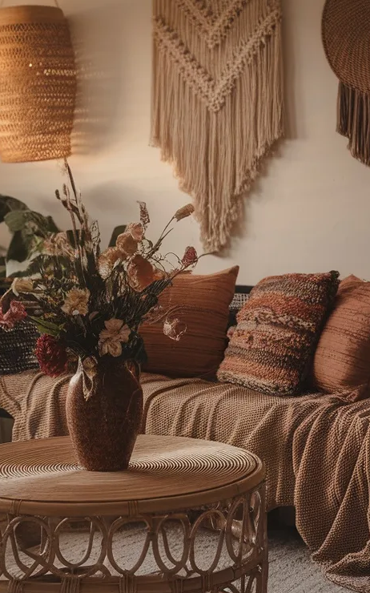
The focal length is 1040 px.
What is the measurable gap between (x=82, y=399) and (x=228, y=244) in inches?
68.7

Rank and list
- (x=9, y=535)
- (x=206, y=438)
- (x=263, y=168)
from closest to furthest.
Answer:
1. (x=9, y=535)
2. (x=206, y=438)
3. (x=263, y=168)

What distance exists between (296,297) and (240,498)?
119 cm

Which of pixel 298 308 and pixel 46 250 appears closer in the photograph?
pixel 46 250

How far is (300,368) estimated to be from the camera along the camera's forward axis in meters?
3.34

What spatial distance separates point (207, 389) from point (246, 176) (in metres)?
0.95

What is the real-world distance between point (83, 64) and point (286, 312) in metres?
1.56

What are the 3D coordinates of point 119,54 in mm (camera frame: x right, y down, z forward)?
(-267, -993, 4254)

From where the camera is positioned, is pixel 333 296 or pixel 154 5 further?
pixel 154 5

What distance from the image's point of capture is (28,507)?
7.10 ft

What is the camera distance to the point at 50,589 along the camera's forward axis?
2.17 metres

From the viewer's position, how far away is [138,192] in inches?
168

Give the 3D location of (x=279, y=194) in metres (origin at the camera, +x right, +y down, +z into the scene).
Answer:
(0.36, -0.39, 3.94)

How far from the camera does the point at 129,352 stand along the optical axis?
2.45 meters

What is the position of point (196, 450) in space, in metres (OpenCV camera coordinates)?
(0.03, 0.39, 2.65)

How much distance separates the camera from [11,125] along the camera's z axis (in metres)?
4.21

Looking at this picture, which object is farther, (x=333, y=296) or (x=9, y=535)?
(x=333, y=296)

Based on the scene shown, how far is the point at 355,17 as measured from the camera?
368 cm

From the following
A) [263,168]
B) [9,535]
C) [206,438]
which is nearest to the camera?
[9,535]

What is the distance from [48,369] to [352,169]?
1.75 m

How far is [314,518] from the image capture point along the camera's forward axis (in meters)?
3.06

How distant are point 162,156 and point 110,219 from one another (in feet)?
1.22

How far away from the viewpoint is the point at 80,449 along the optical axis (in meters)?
2.45
